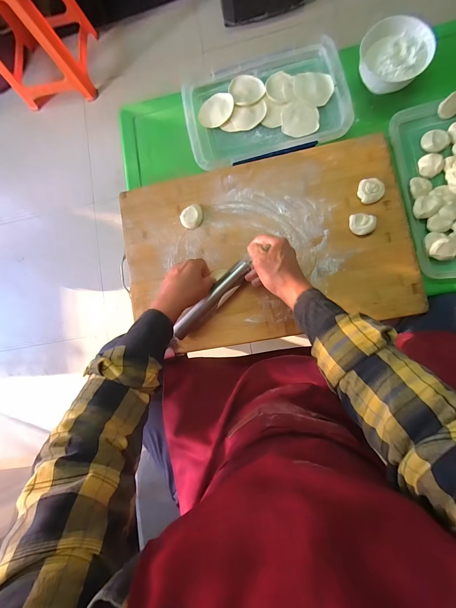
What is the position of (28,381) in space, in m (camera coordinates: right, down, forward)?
(-0.874, 0.342, 1.174)

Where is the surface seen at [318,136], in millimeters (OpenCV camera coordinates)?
(198, -366, 584)

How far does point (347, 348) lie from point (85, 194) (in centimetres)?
134.4

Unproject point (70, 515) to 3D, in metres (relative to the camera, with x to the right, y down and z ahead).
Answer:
(-0.137, 0.185, 0.234)

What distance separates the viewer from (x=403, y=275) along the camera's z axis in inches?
20.49

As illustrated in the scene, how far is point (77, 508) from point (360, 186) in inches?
26.05

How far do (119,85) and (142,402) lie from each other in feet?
4.84

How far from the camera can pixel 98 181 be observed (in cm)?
122.0

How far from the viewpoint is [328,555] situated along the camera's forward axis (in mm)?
186

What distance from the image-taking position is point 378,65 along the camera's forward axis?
0.54m

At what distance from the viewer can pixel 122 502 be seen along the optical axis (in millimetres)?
286

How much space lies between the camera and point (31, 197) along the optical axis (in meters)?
1.21

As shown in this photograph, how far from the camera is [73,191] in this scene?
123.0 cm

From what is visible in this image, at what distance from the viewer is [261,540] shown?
0.688 ft

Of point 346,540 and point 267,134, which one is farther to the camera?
point 267,134

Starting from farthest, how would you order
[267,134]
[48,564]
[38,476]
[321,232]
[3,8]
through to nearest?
[3,8]
[267,134]
[321,232]
[38,476]
[48,564]

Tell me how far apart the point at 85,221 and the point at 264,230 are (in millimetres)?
1067

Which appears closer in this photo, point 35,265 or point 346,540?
point 346,540

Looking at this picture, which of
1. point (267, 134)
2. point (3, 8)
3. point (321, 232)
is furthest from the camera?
point (3, 8)

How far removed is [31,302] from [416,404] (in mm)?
1440

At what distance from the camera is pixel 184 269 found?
472mm

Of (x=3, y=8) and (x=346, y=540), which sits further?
(x=3, y=8)

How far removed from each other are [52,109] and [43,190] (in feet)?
1.20
